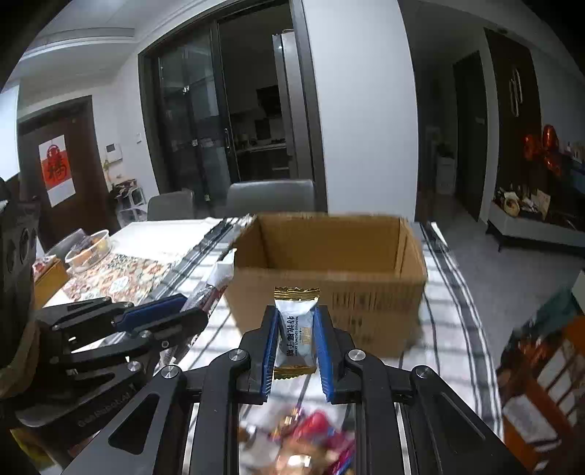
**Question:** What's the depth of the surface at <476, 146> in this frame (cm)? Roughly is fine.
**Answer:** Its depth is about 171 centimetres.

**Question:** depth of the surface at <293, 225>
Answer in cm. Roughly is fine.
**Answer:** 33 centimetres, roughly.

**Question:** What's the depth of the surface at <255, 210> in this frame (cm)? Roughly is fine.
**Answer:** Approximately 73 centimetres.

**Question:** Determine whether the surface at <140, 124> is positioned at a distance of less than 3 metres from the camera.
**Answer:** yes

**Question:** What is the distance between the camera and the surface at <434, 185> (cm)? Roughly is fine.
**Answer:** I'd say 266 centimetres.

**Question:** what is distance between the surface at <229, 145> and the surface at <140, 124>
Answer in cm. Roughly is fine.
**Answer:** approx 92 centimetres

